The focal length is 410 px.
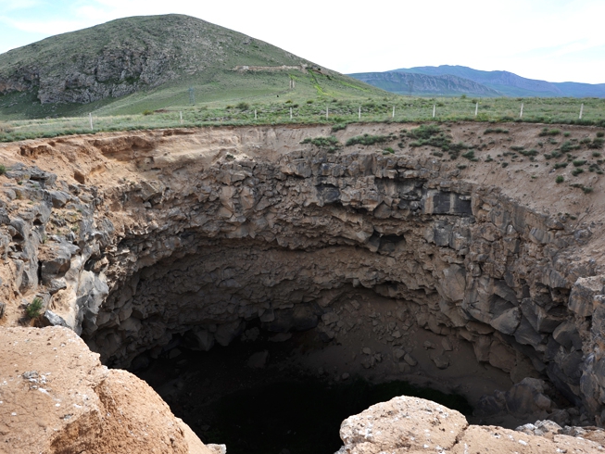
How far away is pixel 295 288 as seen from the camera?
2385cm

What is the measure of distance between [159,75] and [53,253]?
1711 inches

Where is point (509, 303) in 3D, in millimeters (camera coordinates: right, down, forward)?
(8839, 3277, 18071)

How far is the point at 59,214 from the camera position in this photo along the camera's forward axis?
15288 mm

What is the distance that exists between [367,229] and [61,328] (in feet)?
50.6

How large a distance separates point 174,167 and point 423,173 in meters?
12.0

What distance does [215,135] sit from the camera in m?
22.1

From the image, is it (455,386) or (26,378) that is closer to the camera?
(26,378)

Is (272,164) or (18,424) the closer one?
(18,424)

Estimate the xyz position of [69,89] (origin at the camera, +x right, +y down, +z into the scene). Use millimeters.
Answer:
(-28765, -16942, 50231)

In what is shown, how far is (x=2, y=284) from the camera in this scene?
38.8 feet

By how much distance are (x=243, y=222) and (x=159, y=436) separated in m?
15.0

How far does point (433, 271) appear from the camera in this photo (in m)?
20.6

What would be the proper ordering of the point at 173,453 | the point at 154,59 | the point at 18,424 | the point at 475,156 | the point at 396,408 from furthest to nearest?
the point at 154,59
the point at 475,156
the point at 396,408
the point at 173,453
the point at 18,424

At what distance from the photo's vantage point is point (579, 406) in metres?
15.0

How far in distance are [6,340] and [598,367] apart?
1417cm

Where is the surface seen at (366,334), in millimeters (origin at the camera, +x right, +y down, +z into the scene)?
(3644, 6179, 23862)

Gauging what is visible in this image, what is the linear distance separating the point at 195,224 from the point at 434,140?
12.5m

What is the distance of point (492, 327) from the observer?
1917cm

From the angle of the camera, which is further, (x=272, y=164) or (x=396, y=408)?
(x=272, y=164)

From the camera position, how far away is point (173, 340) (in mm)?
23189

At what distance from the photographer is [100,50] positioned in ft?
175

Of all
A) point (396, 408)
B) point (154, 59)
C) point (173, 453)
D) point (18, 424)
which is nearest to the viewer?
point (18, 424)
